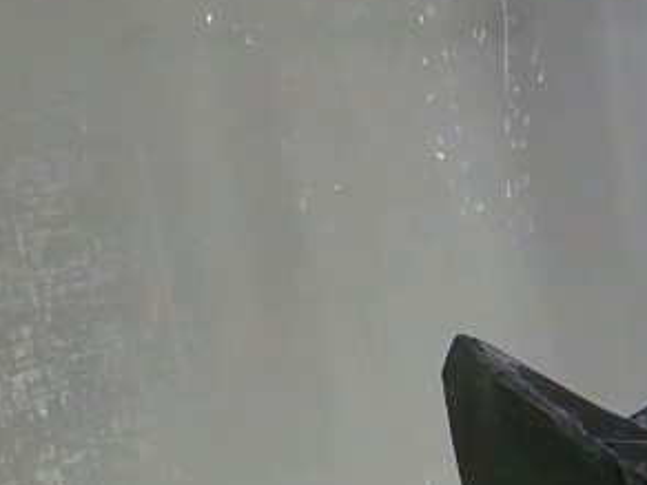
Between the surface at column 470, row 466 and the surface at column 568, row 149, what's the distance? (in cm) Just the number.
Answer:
27.8
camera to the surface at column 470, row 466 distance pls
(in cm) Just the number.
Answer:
14.0
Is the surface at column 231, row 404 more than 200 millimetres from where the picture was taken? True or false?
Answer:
True.
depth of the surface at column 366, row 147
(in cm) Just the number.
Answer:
31.4
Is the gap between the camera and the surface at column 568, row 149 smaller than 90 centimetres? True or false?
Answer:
True.
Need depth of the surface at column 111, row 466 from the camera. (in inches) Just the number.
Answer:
9.4
